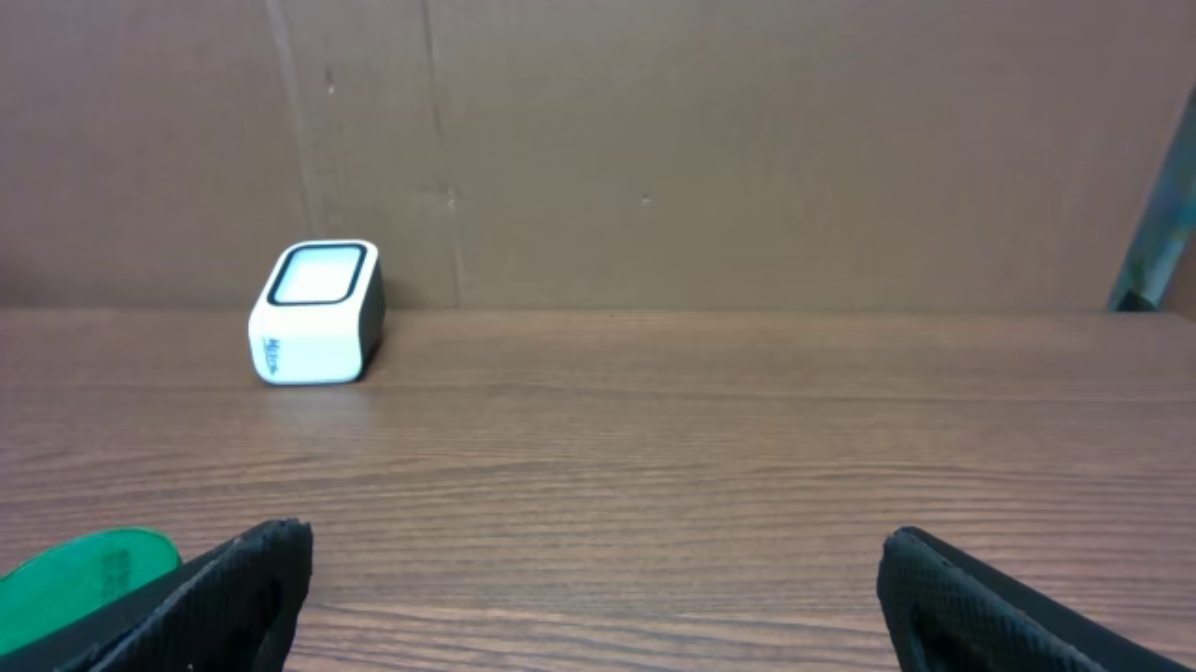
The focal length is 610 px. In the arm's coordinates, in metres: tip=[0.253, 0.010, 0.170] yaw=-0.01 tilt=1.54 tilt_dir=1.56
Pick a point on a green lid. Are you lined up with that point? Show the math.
Green lid: pixel (101, 566)
Where the gripper would land, going straight down: below the image
Error right in the image ≈ -0.187 m
Error up in the image ≈ 0.091 m
Image right, in the arm's axes = (cos(yaw), sin(yaw)) = (cos(-0.01), sin(-0.01)) = (1.000, -0.010)
Image up, in the arm's axes = (-sin(yaw), cos(yaw)) = (0.010, 1.000)
Move = error right × image right + error up × image up = -0.187 × (1.000, -0.010) + 0.091 × (0.010, 1.000) = (-0.186, 0.093) m
Target = tip + move = (0.253, 0.010) + (-0.186, 0.093) = (0.067, 0.103) m
Distance to move = √((-0.186)² + 0.093²) = 0.208 m
Lined up (within 0.02 m)? 0.208 ≥ 0.02, so no
